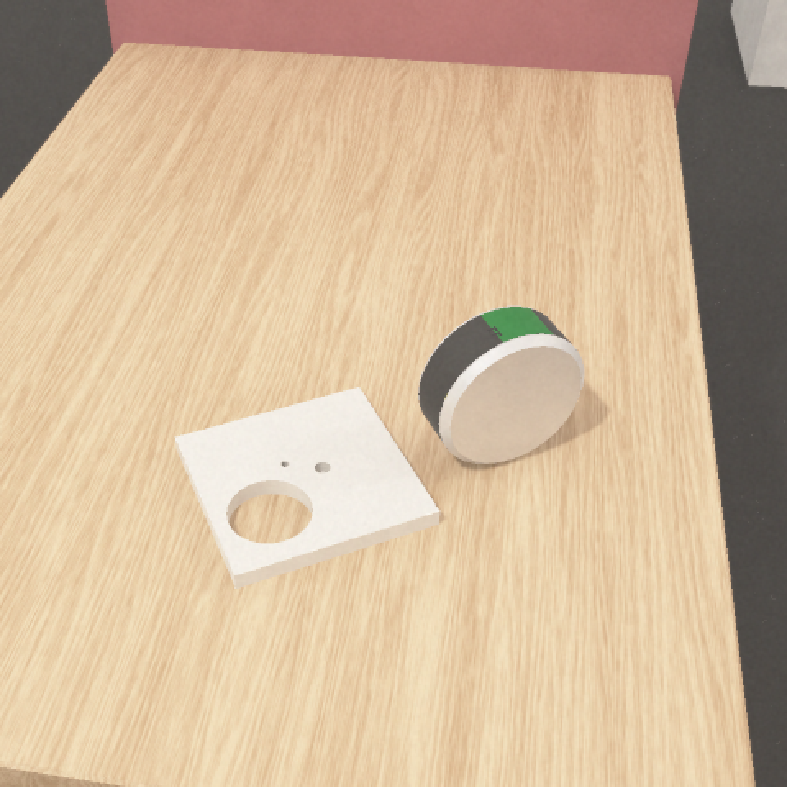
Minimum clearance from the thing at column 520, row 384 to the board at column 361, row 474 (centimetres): 2.1cm
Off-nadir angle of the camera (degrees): 49°
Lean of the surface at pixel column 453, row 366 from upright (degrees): 40°
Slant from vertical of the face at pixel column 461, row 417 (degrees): 0°
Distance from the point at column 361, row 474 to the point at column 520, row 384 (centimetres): 9.6cm
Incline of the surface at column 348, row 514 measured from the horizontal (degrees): 0°
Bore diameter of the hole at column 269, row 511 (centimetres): 4.4cm
